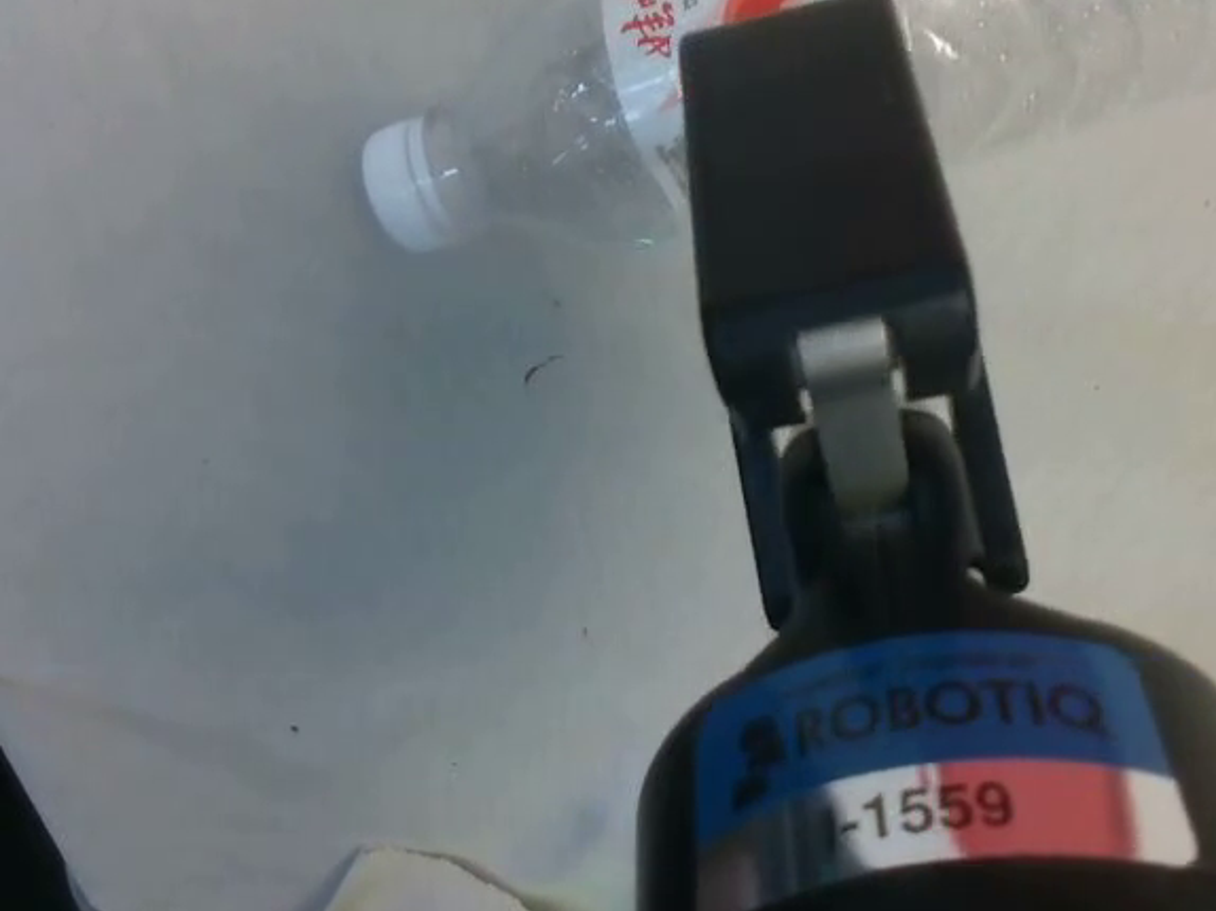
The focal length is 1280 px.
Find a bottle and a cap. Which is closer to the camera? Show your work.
Bottle: at (1047, 22), depth ≈ 25.9 cm
Cap: at (426, 210), depth ≈ 31.1 cm
Compare the depths: 25.9 < 31.1
Closer: bottle
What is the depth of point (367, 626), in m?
0.48
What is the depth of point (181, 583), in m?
0.46
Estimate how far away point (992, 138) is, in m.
0.28
